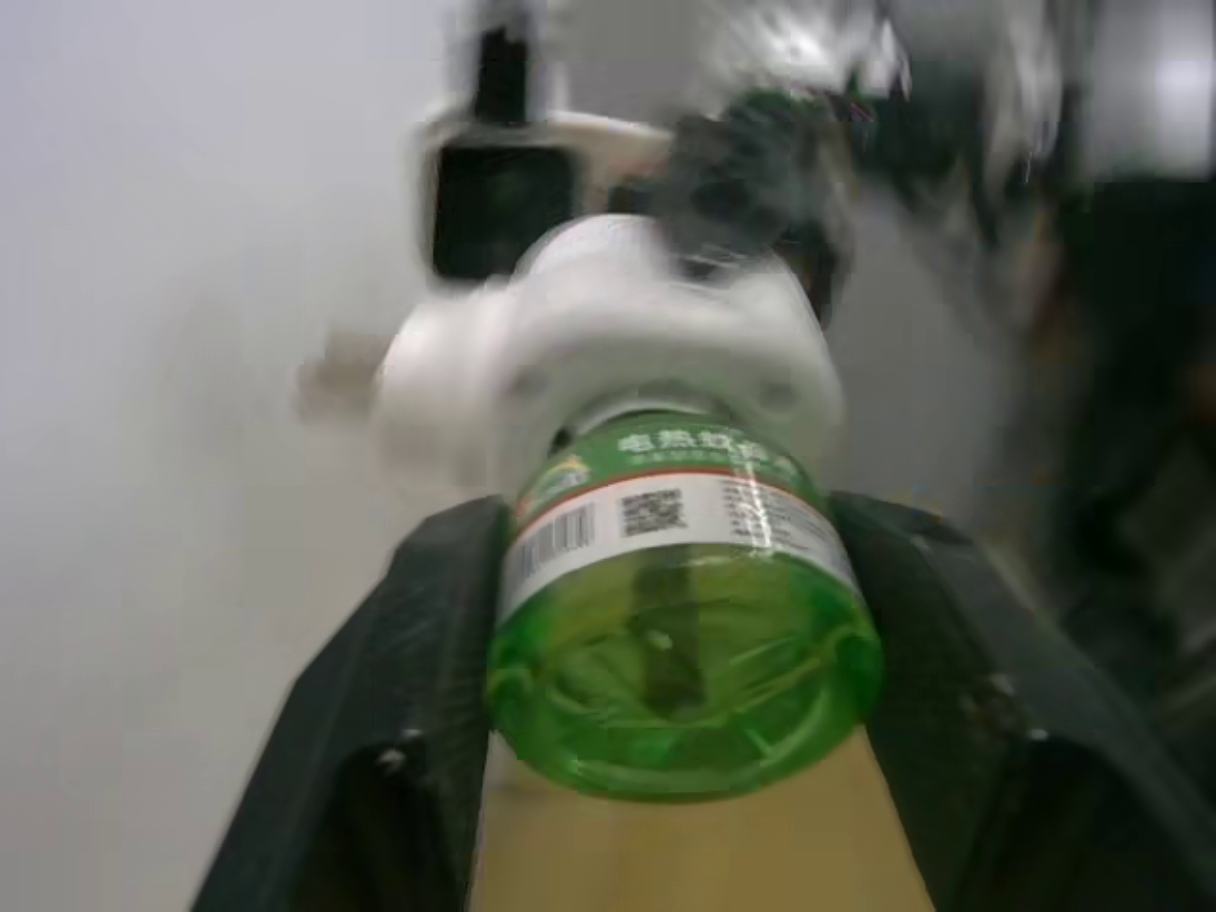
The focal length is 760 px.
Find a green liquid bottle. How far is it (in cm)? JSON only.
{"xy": [686, 654], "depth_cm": 7.4}
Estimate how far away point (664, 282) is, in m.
0.106
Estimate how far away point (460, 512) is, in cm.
8.8
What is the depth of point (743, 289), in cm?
10.9
